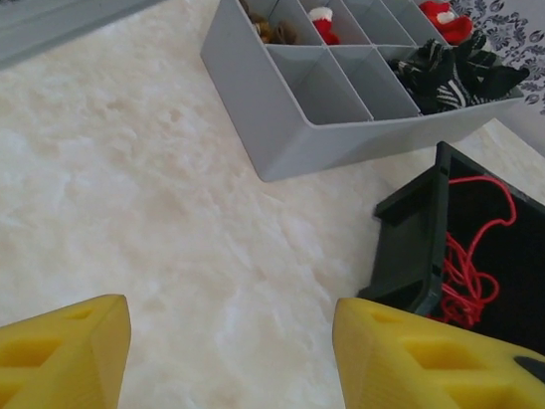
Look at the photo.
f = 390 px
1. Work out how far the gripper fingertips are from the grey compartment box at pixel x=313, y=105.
273 mm.
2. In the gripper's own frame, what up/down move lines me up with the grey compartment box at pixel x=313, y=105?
25 mm down.
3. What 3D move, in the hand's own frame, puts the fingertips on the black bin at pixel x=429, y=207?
145 mm right; 76 mm down; 178 mm forward.
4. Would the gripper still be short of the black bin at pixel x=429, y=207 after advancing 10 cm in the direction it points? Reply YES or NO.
YES.
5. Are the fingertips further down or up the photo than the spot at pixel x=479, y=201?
Down.
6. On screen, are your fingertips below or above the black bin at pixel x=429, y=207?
Below.
